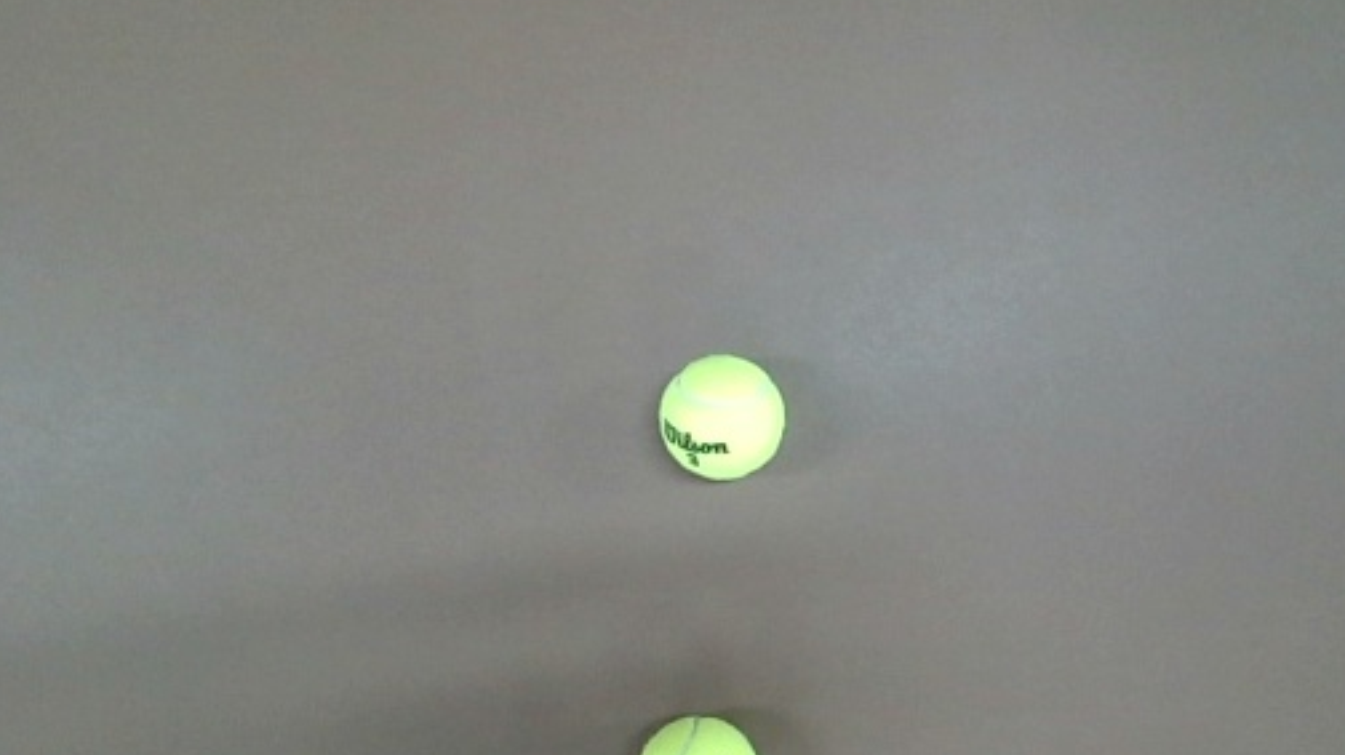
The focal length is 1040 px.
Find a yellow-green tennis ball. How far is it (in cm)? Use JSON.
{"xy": [721, 406], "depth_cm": 53.8}
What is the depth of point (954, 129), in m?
0.596
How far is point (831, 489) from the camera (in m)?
0.600
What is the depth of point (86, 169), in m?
0.603
